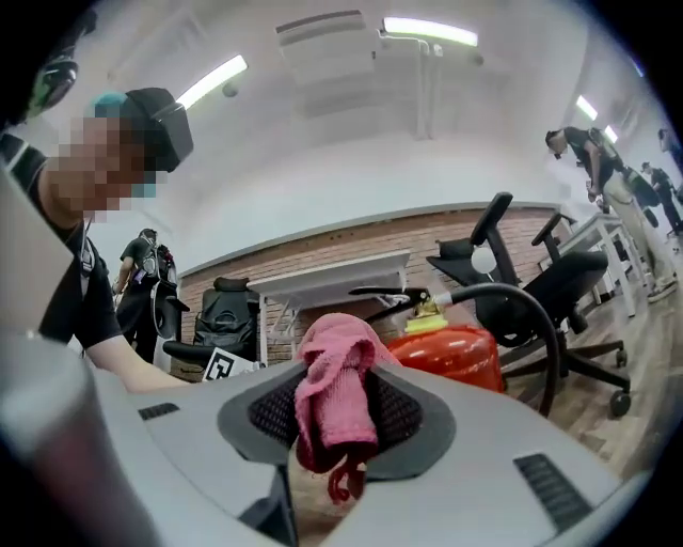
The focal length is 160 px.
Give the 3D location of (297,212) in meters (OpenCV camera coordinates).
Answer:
(-0.428, -0.714, 1.597)

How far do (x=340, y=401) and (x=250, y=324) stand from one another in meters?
1.31

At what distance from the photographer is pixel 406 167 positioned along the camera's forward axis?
1.56 metres

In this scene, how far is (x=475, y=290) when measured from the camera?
0.455ft

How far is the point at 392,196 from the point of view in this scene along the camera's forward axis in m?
1.43

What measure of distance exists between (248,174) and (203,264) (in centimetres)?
138.6

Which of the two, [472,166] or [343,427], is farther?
[472,166]

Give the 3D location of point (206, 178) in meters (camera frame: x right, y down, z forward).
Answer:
(-2.103, -1.620, 1.911)

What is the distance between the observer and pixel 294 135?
6.018ft

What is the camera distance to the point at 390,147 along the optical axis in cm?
177.3

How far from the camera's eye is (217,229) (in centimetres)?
182.4

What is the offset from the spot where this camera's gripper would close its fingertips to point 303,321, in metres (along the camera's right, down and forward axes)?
(-0.266, 0.272, 1.141)

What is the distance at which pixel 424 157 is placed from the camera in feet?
5.20

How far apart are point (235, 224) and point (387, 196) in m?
1.79

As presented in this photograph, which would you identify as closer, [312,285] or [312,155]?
[312,285]

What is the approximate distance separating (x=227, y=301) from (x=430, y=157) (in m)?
2.75

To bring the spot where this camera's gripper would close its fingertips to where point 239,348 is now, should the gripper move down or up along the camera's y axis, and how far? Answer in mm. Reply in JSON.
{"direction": "down", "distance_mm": 434}

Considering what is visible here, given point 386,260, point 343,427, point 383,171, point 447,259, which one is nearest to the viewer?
point 343,427

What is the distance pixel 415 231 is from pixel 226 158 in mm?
2896

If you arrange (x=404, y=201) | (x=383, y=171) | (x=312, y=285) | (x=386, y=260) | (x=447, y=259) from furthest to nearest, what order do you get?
1. (x=383, y=171)
2. (x=404, y=201)
3. (x=447, y=259)
4. (x=312, y=285)
5. (x=386, y=260)

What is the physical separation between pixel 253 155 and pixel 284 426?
2857 millimetres

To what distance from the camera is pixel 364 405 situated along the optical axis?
7.8 centimetres

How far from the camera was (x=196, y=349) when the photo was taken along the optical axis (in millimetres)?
769

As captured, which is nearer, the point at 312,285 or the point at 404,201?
the point at 312,285

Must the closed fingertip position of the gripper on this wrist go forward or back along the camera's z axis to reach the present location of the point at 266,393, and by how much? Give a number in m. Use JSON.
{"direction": "back", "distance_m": 0.049}

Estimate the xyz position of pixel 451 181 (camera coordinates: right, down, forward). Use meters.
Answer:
(1.214, -1.056, 1.357)

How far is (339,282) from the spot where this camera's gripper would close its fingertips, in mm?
690
